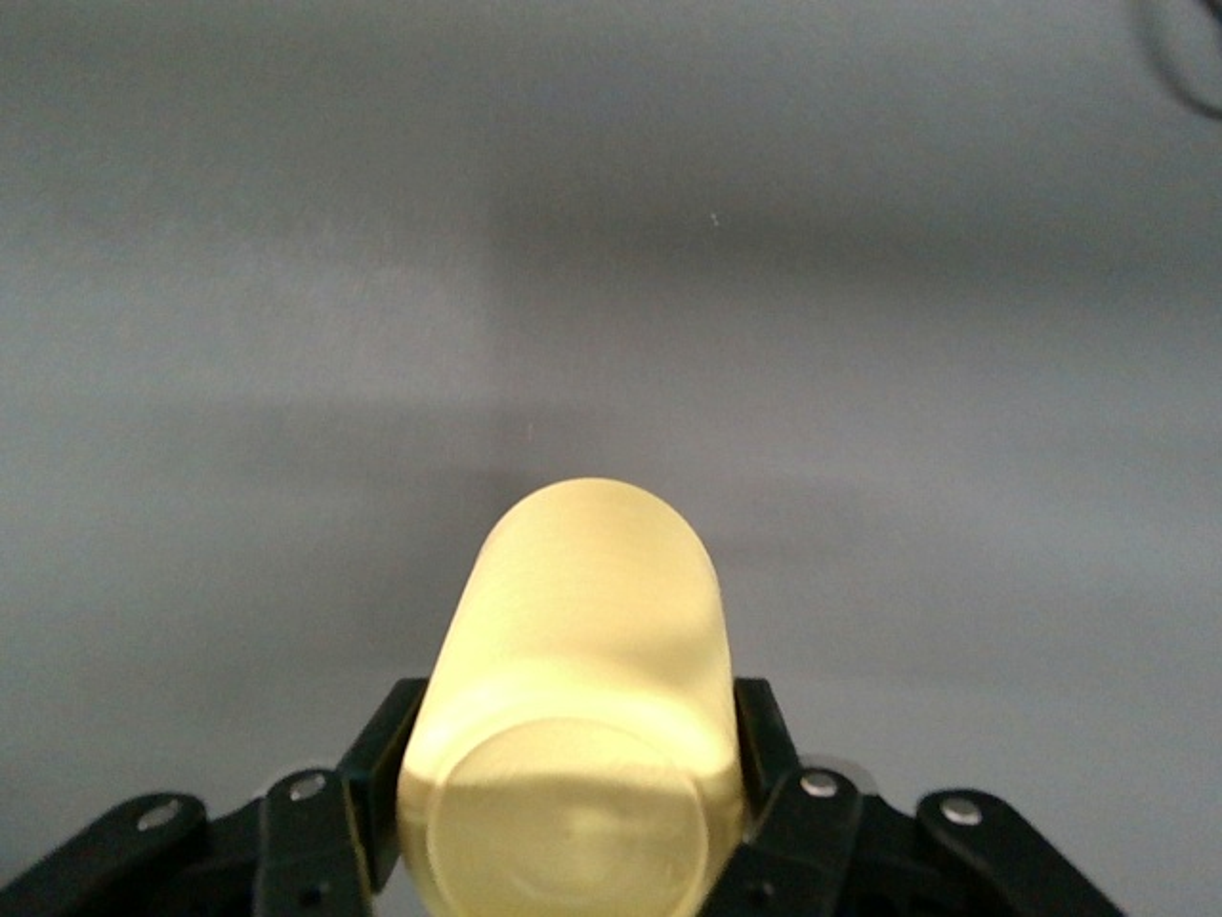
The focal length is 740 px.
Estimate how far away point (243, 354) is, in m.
0.30
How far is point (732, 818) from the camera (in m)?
0.12
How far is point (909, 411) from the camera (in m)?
0.30
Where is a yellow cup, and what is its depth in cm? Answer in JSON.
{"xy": [569, 782], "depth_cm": 11.8}
